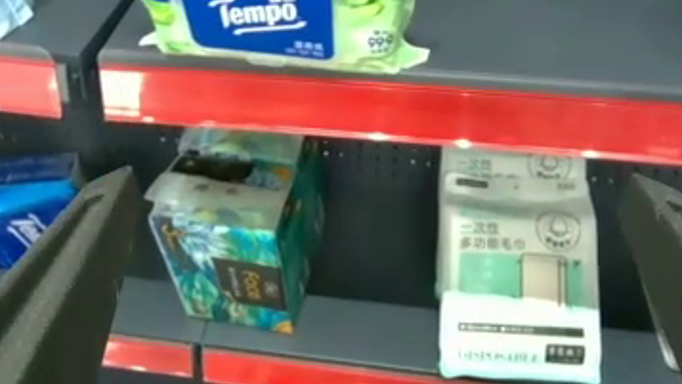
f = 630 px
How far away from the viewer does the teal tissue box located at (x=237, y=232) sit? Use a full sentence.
The camera sees the teal tissue box located at (x=237, y=232) at a depth of 22.9 inches.
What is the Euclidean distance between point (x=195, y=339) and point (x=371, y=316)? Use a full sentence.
Measured point to point, point (x=195, y=339) and point (x=371, y=316) are 7.8 inches apart.
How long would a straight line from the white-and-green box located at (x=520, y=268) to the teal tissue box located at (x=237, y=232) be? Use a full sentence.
The segment joining the white-and-green box located at (x=520, y=268) and the teal tissue box located at (x=237, y=232) has a length of 11.9 inches.
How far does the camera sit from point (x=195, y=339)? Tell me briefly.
Along the camera's viewing axis, point (x=195, y=339) is 27.0 inches out.
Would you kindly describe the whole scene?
Dark grey shelves with red front strips hold several packaged goods, with a green and blue Tempo pack on the upper shelf. Below it are a teal patterned box and a white and green package with Chinese writing, and part of a blue pack is visible at the left. Dark gripper fingers reach in from both sides of the view.
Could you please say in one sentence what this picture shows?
It shows a gripper's view of store-style shelves holding a few packaged tissue, wipe and towel products.
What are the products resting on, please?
Dark grey shelves with red edges
